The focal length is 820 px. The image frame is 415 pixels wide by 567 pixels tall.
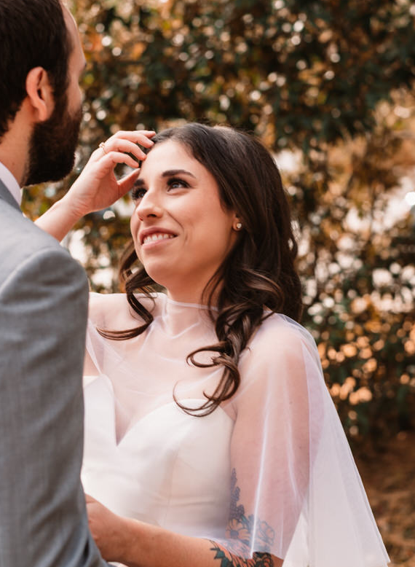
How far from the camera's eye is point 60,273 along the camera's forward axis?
1.25 m

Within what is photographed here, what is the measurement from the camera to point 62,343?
123 cm

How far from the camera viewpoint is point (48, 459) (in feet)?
3.97

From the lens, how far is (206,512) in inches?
76.5

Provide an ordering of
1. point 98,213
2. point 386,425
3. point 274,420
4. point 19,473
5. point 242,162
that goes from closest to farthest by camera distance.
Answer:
1. point 19,473
2. point 274,420
3. point 242,162
4. point 98,213
5. point 386,425

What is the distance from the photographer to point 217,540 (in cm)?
184

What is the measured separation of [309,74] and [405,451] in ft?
9.01

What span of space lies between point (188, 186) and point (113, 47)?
277 centimetres

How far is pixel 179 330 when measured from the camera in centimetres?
224

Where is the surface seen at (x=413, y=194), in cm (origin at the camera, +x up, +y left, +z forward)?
(55, -127, 508)

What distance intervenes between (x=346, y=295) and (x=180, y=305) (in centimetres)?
286

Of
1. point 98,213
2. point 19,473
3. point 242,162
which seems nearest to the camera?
point 19,473

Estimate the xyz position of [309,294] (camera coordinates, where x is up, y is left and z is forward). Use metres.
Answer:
(-0.06, -0.62, 5.04)

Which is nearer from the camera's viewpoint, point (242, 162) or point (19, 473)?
point (19, 473)

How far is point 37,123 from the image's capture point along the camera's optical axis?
1.49 metres

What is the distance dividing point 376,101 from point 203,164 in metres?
2.57

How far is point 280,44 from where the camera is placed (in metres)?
4.74

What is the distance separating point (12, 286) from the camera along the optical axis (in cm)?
120

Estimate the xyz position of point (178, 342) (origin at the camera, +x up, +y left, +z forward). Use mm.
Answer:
(-157, 78, 2211)

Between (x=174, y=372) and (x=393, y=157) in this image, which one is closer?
(x=174, y=372)

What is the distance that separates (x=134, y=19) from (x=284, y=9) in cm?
88

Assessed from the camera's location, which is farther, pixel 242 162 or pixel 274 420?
pixel 242 162

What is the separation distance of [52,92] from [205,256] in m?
0.82
